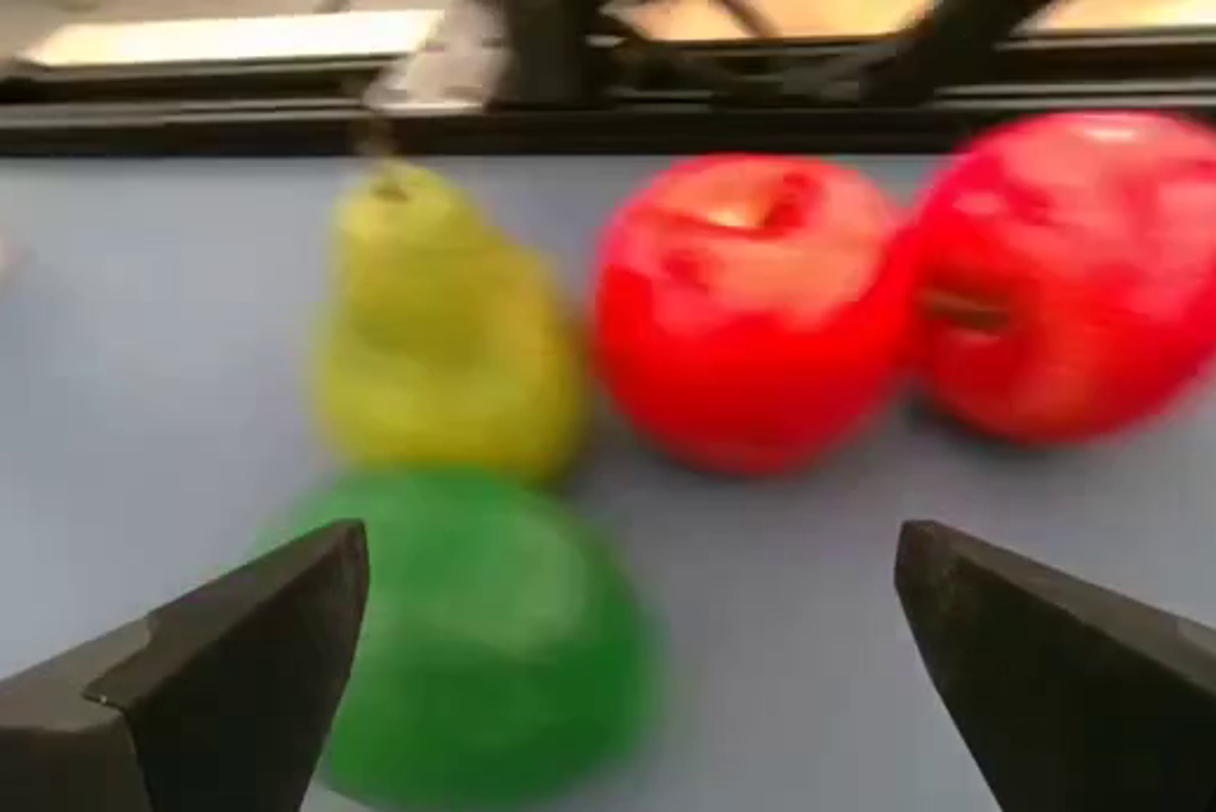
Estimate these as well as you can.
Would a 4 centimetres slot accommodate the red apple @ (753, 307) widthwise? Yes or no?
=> No.
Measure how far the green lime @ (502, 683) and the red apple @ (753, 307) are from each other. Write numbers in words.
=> Nine centimetres.
